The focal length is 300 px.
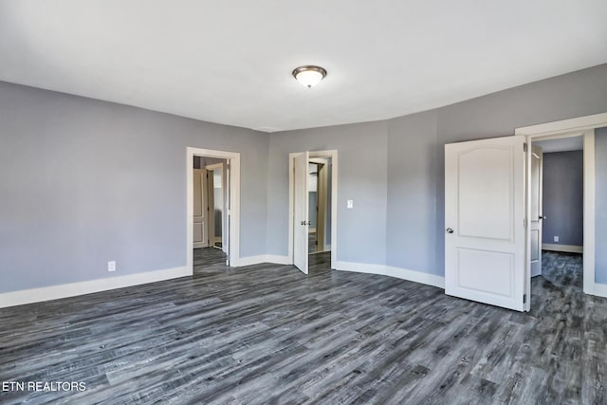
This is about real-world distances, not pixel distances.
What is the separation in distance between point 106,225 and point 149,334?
1.99m

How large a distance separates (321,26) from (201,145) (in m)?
3.37

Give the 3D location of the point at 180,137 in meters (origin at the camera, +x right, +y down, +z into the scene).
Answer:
(-1.95, -1.04, 4.84)

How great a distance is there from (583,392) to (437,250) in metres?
2.40

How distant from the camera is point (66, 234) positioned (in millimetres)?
3836

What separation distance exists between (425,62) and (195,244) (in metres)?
6.57

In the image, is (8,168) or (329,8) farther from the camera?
(8,168)

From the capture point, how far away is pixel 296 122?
5.23 meters

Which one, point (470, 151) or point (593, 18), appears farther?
point (470, 151)

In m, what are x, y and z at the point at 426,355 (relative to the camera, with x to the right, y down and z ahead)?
(1.02, 1.27, 2.53)

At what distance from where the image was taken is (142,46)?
261 cm

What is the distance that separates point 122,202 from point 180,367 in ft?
9.24

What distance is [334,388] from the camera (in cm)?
209

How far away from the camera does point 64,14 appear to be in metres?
2.15

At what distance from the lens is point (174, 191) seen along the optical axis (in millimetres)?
4773

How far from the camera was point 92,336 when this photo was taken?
2.82 m

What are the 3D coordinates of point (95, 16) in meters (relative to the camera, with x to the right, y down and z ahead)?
(-1.49, -1.33, 2.18)

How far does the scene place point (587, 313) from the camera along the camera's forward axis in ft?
11.3

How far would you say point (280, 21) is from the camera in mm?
2229

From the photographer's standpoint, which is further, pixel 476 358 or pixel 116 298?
pixel 116 298

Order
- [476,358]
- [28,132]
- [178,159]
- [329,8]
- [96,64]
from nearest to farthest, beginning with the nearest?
[329,8] → [476,358] → [96,64] → [28,132] → [178,159]

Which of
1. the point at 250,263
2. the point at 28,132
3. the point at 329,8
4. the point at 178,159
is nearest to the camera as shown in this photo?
the point at 329,8

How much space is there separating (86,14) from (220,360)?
9.01ft
